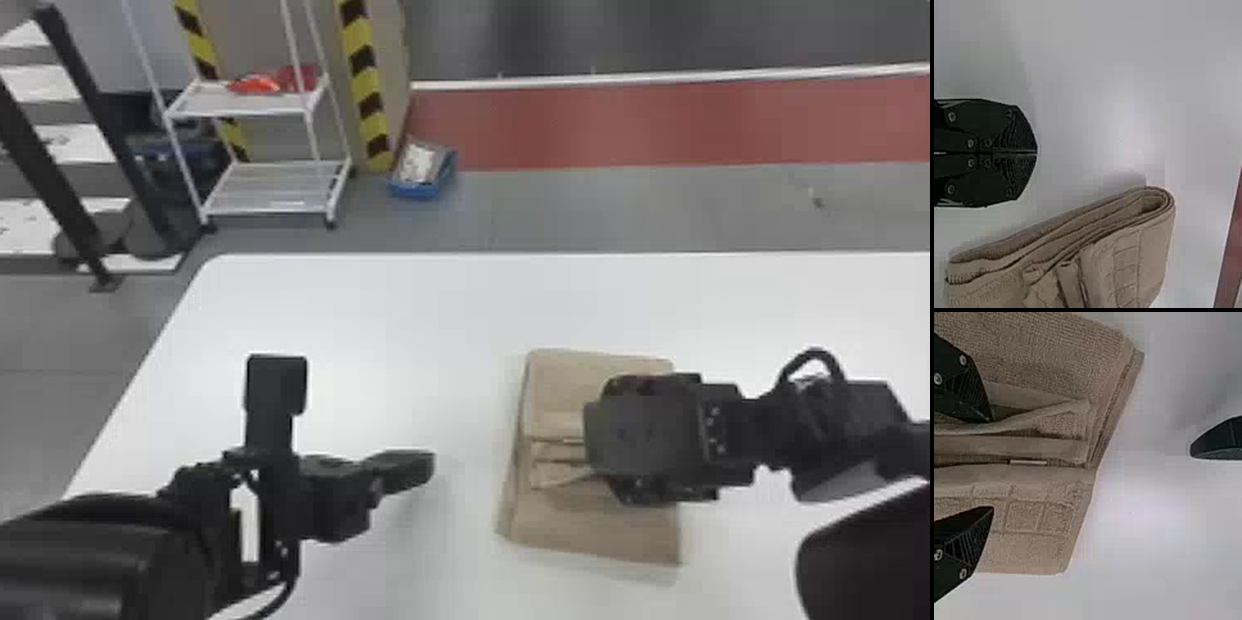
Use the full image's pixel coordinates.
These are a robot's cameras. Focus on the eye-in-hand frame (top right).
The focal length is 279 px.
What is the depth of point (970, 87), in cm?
18.2
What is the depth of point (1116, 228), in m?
0.28
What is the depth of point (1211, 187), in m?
0.46
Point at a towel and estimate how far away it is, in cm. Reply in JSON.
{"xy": [1127, 256], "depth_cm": 30.3}
